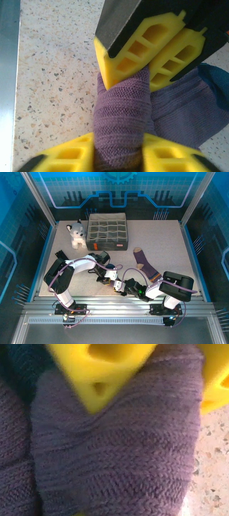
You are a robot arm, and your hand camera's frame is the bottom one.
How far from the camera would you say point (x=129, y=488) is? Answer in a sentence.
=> Point (x=129, y=488) sits about 6.7 centimeters away.
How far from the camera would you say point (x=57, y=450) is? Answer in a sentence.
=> Point (x=57, y=450) sits about 8.3 centimeters away.
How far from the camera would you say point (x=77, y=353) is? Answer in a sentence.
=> Point (x=77, y=353) sits about 6.1 centimeters away.
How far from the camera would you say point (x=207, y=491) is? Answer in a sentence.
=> Point (x=207, y=491) sits about 13.1 centimeters away.
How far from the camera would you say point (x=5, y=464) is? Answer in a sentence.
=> Point (x=5, y=464) sits about 9.6 centimeters away.
